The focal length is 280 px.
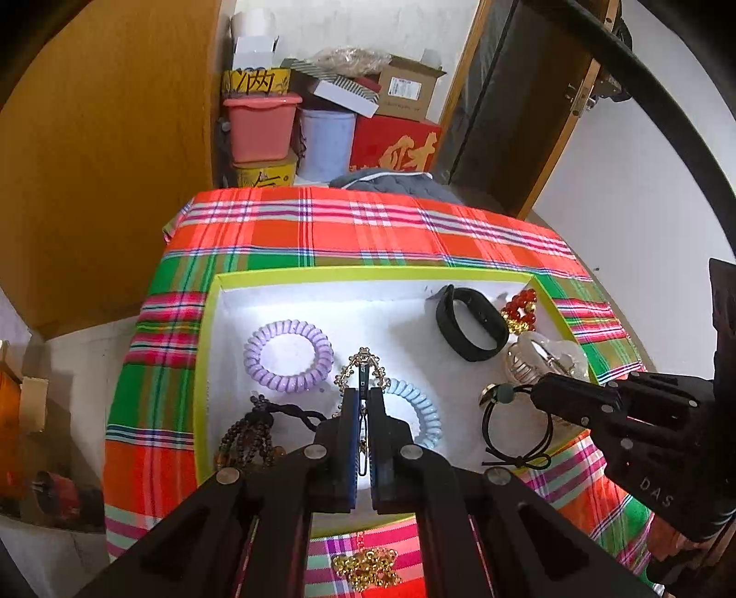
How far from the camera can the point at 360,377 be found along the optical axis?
13.0 centimetres

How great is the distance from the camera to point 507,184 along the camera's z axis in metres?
1.633

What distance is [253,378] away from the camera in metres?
0.156

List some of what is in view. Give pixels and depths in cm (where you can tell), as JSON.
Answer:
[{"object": "tray", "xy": [368, 275], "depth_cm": 19.7}, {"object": "black hair tie", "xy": [515, 423]}]

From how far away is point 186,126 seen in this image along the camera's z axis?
363 millimetres

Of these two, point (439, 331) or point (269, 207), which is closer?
point (439, 331)

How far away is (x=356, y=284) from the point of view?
7.83 inches

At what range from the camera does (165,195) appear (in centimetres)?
45.0

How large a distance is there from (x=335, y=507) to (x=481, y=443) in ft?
0.422

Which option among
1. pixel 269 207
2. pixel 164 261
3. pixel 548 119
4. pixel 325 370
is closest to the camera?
pixel 325 370

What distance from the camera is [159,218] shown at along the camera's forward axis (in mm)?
483

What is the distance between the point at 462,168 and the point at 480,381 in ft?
6.273

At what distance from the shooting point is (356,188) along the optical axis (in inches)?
31.42

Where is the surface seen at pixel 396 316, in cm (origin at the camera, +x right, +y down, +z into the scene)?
(2.3, -0.4, 21.0)

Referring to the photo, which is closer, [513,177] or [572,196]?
[572,196]

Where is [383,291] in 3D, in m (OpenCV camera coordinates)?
(0.014, -0.022, 0.210)

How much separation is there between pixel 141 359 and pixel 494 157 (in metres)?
2.169

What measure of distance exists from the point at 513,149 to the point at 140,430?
2180 millimetres
